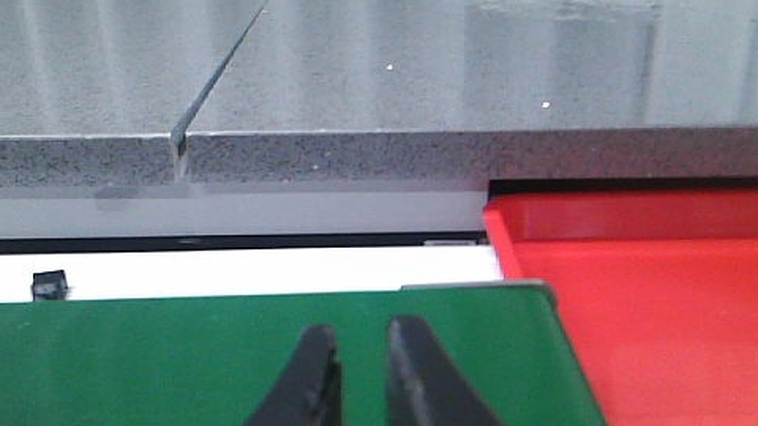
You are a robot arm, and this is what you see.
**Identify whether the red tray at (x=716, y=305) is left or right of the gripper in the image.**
right

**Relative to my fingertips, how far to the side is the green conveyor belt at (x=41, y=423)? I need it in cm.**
left: 12.7 cm

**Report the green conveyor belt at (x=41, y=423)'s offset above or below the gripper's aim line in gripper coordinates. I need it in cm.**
down: 13.0 cm

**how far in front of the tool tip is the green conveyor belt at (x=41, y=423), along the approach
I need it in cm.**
15.5 cm

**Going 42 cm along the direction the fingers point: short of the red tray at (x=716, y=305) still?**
no

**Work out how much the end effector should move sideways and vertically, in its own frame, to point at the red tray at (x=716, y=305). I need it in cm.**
right: 22.0 cm, then down: 17.8 cm

